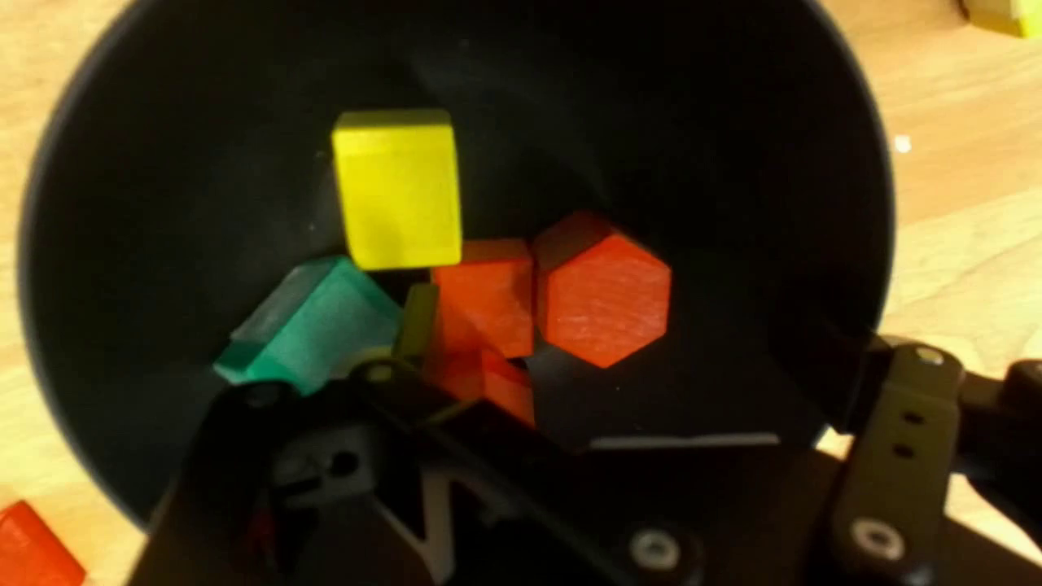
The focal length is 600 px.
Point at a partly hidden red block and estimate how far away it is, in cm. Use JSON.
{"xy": [602, 279], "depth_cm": 16.1}
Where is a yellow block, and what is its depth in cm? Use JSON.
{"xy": [392, 143], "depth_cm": 14.1}
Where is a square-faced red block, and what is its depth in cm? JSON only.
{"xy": [486, 283], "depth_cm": 17.4}
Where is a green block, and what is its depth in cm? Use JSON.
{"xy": [327, 316], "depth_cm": 16.6}
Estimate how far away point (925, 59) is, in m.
0.170
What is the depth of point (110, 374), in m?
0.137
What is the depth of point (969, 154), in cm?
18.1
